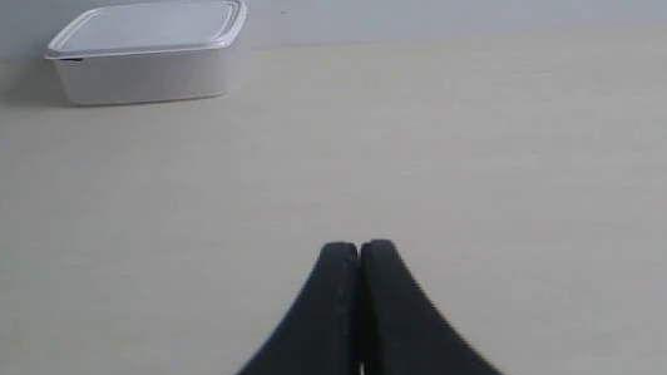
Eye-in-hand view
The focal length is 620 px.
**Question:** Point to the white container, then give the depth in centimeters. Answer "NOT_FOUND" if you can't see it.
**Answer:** (x=152, y=52), 59.4 cm

